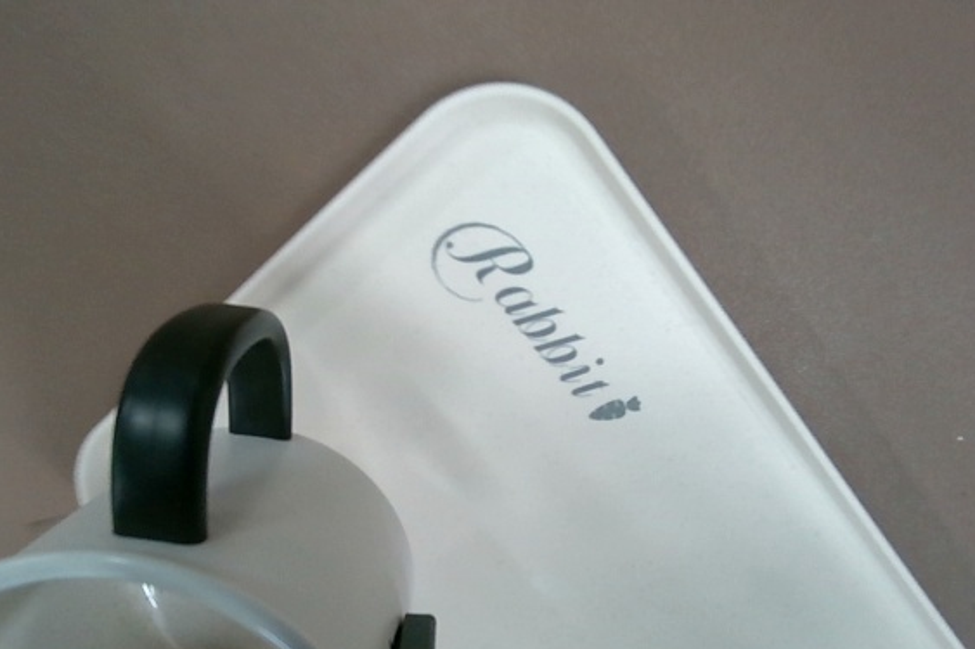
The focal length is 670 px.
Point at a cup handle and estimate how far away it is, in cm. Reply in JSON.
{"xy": [212, 345], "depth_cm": 11.7}
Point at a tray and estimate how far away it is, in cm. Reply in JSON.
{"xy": [646, 554], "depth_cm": 24.8}
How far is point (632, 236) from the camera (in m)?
0.207
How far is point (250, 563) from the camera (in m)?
0.115
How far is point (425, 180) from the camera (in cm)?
20.5
